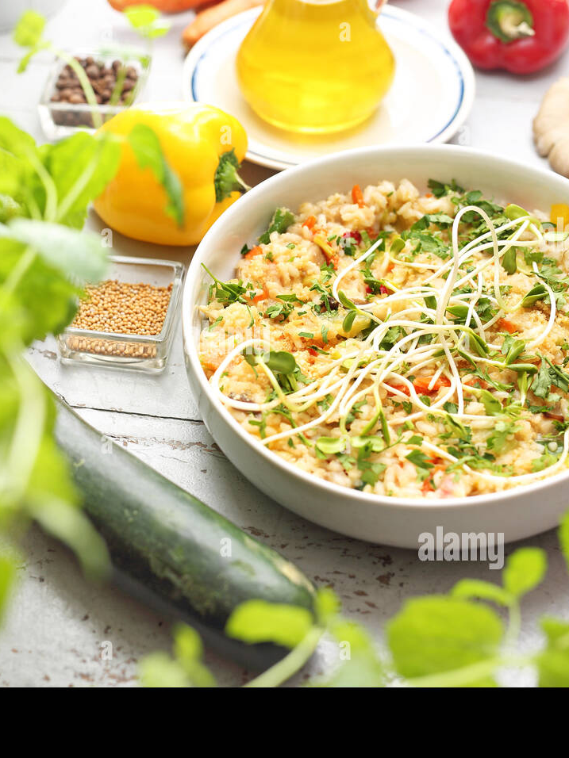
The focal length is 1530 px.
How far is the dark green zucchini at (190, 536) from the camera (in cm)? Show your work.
Endpoints: (55, 423), (314, 609)
Real size ≈ 15.9 cm
Apparent size = √((314 - 55)² + (609 - 423)²) = 319 px
Depth = focal length · real size / apparent size = 1530 · 15.9 / 319 = 76.3 cm
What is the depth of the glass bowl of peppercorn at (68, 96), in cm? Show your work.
Endpoints: (38, 102), (149, 70)
Real size ≈ 7.5 cm
Apparent size = √((149 - 38)² + (102 - 70)²) = 116 px
Depth = focal length · real size / apparent size = 1530 · 7.5 / 116 = 98.9 cm
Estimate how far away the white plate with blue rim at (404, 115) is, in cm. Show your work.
Endpoints: (182, 91), (475, 84)
Real size ≈ 19.0 cm
Apparent size = √((475 - 182)² + (91 - 84)²) = 293 px
Depth = focal length · real size / apparent size = 1530 · 19.0 / 293 = 99.2 cm
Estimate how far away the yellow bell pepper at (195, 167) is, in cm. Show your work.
Endpoints: (96, 198), (239, 197)
Real size ≈ 8.5 cm
Apparent size = √((239 - 96)² + (198 - 197)²) = 143 px
Depth = focal length · real size / apparent size = 1530 · 8.5 / 143 = 90.9 cm
